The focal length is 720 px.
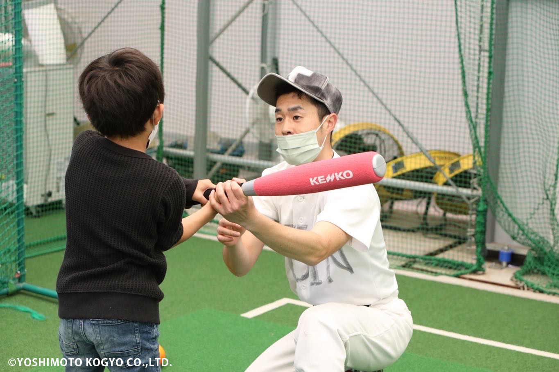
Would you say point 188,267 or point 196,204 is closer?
point 196,204

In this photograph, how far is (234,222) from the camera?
2.15 meters

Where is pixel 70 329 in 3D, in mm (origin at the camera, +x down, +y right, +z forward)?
(405, -590, 2025)

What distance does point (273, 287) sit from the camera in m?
4.77

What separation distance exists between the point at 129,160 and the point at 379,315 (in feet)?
3.47

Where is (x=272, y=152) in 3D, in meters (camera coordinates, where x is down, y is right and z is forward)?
(-0.33, -0.06, 7.03)

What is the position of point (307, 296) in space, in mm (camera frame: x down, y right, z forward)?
(405, 103, 2619)

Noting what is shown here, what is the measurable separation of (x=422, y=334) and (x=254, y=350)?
3.24 feet

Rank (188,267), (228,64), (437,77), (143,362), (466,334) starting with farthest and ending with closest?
(228,64), (437,77), (188,267), (466,334), (143,362)

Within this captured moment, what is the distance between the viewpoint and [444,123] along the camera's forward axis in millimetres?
6352

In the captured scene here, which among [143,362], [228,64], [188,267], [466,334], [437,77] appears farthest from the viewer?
[228,64]

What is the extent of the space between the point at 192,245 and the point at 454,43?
2.87 metres

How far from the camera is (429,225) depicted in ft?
20.5

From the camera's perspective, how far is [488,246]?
552 cm

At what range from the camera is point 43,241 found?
570 centimetres

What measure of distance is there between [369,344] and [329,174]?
0.78m

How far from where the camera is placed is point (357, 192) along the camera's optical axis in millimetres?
2453

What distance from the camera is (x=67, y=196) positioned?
6.84ft

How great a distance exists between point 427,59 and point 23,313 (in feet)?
13.5

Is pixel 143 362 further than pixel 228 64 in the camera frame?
No

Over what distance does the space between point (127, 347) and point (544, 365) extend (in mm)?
2404

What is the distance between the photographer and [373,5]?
6.64 m
